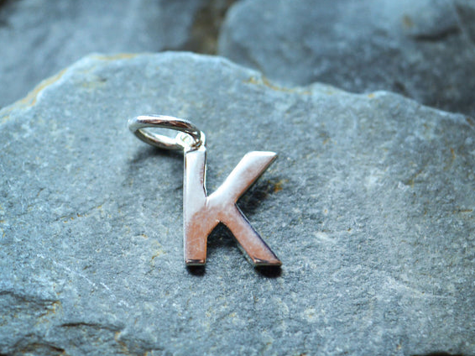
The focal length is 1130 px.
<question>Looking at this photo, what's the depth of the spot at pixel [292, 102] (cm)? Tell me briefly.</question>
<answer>Approximately 14.1cm.</answer>
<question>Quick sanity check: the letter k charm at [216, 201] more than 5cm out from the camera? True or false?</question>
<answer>True</answer>
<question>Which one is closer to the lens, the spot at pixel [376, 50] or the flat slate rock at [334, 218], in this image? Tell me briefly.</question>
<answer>Should be the flat slate rock at [334, 218].</answer>
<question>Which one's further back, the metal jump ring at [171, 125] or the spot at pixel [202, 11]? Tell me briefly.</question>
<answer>The spot at pixel [202, 11] is farther.</answer>
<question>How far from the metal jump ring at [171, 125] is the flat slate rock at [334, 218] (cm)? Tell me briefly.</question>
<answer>Estimated: 2.2cm.</answer>
